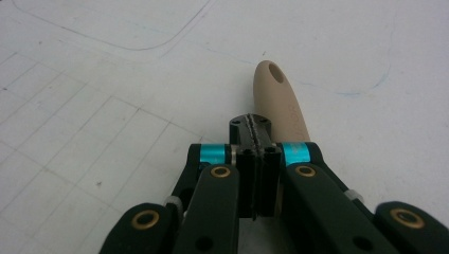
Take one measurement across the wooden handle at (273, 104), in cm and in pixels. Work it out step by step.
Physical size ≈ 1.8 cm
Edges: (257, 111), (295, 97)
Size in the image = √((295 − 257)² + (111 − 97)²) = 40 px
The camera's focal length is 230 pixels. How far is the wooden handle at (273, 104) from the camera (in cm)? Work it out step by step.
Distance from the camera = focal length × physical size / size in the image = 230 × 1.8 / 40 = 10.3 cm
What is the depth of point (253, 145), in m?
0.08
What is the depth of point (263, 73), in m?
0.10
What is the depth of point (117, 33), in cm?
15.8
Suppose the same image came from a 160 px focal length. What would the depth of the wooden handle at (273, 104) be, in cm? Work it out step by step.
Distance from the camera = focal length × physical size / size in the image = 160 × 1.8 / 40 = 7.2 cm
